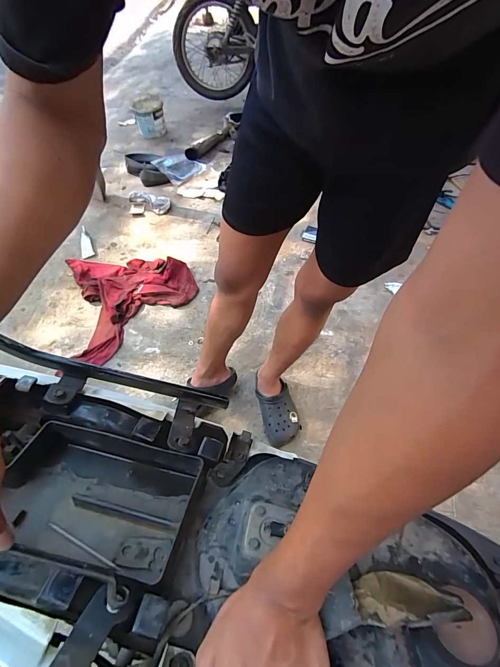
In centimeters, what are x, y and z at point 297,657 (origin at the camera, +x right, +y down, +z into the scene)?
(3.6, 24.5, 25.6)

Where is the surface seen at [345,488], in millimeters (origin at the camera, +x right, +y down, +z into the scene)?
(54, 87, 191)

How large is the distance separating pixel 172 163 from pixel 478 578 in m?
2.318

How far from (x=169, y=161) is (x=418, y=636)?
2.347 m

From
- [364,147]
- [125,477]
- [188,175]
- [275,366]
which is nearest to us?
[125,477]

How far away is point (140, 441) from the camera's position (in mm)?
402

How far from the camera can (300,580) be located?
0.241m

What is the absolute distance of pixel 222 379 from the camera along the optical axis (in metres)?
1.104

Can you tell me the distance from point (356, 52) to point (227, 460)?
1.393ft

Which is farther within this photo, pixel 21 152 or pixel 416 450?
pixel 21 152

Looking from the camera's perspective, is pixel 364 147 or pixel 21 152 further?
pixel 364 147

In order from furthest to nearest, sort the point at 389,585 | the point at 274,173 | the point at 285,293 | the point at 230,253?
the point at 285,293
the point at 230,253
the point at 274,173
the point at 389,585

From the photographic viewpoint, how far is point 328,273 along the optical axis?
2.078ft

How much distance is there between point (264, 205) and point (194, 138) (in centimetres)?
212.0

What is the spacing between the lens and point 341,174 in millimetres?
511

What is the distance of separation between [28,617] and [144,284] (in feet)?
4.395

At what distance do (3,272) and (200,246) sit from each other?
1518mm

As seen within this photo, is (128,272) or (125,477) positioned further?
(128,272)

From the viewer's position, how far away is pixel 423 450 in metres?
0.150

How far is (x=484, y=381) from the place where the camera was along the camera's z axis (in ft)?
0.428

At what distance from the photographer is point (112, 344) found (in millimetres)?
1336

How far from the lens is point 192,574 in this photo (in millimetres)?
337

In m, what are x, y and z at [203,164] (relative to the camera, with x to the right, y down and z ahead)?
(-0.299, -1.078, 2.170)
